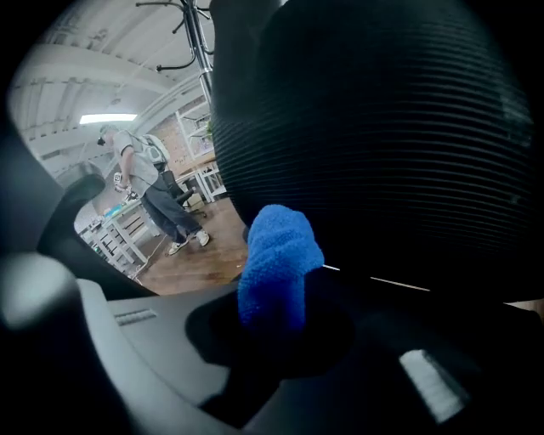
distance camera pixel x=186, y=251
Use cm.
123.1cm.
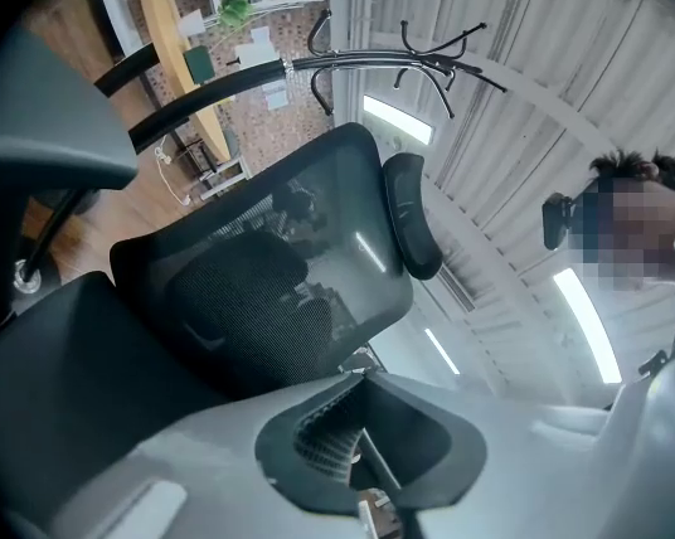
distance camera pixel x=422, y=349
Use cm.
343.8cm.
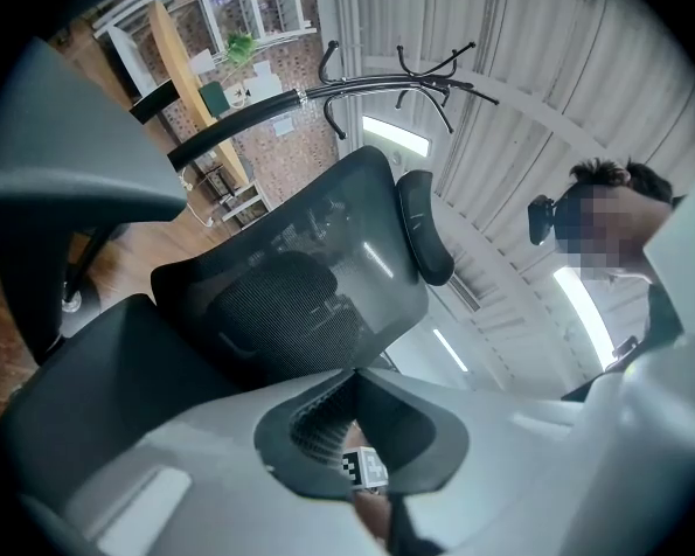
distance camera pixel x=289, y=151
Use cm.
227.8cm.
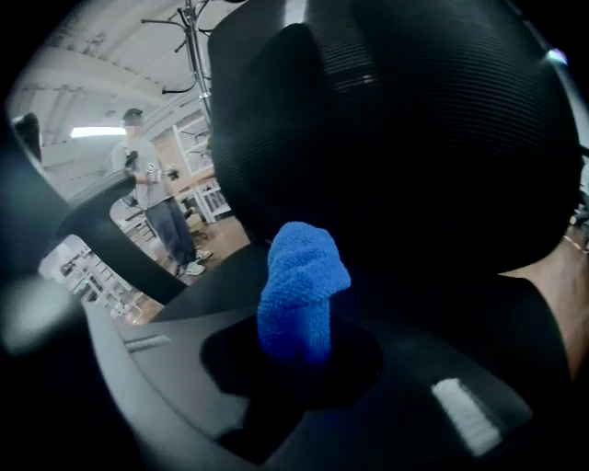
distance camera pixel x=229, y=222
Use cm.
212.9cm.
